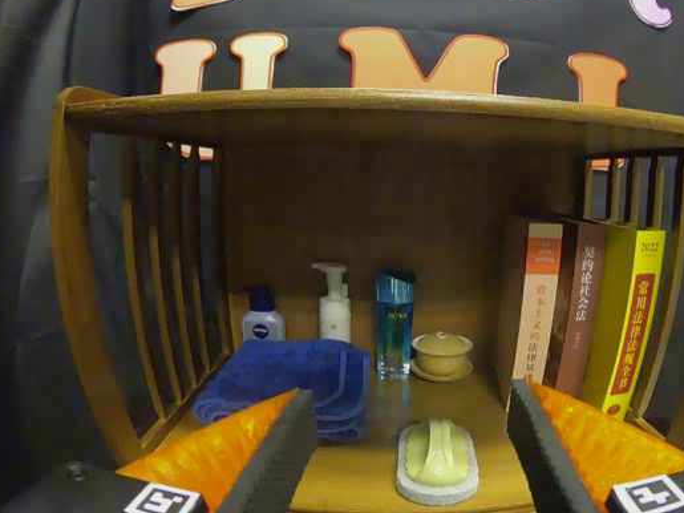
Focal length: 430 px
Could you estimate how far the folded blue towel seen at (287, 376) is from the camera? about 48.7 cm
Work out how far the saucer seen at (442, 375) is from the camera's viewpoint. about 59.0 cm
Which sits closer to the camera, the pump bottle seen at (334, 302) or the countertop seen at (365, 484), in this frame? the countertop
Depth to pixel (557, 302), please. about 49.0 cm
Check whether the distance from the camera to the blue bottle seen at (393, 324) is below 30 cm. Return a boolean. false
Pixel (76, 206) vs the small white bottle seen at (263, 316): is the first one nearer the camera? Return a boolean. true
